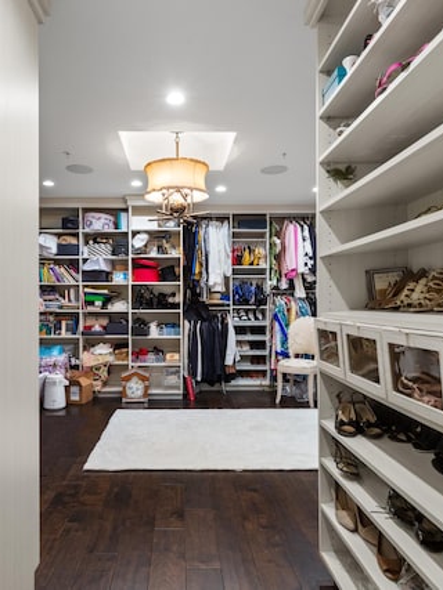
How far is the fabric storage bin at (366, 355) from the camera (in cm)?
122.8
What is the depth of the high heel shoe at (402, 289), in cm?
136.0
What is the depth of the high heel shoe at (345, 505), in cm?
147.0
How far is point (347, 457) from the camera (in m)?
1.475
